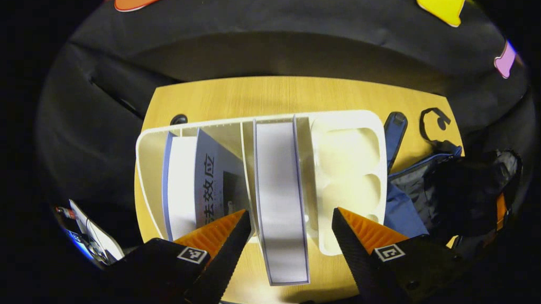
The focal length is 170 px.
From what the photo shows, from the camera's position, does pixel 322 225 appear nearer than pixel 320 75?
Yes

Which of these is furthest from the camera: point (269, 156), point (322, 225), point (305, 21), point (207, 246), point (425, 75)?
point (425, 75)

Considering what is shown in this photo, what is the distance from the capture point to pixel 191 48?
288 millimetres

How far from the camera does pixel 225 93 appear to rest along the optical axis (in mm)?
421

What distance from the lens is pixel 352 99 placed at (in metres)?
0.400

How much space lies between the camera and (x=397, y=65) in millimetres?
290

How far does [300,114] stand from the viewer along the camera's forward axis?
18.1 cm

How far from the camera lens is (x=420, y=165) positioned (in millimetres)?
264

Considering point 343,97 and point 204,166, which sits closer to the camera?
point 204,166

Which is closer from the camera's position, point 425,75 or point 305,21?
point 305,21

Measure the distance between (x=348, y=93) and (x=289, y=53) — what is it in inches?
8.32

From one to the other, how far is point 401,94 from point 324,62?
1.009 ft

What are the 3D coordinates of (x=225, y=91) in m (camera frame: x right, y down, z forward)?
(-0.130, -0.186, 0.423)

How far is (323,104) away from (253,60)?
22.1 centimetres

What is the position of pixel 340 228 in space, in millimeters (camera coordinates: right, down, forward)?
(57, 76, 121)

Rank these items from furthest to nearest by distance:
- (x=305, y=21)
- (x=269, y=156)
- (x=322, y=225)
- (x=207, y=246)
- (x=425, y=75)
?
1. (x=425, y=75)
2. (x=305, y=21)
3. (x=322, y=225)
4. (x=269, y=156)
5. (x=207, y=246)

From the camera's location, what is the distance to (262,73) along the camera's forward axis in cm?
41.0

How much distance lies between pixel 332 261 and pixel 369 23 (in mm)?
607

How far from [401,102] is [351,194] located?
0.441 metres

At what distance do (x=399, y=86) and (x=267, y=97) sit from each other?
17.67 inches

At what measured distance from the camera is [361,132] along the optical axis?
0.638 ft

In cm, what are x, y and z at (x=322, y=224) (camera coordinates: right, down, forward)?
(6.0, 10.2, 17.9)

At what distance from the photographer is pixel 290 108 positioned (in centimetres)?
40.3
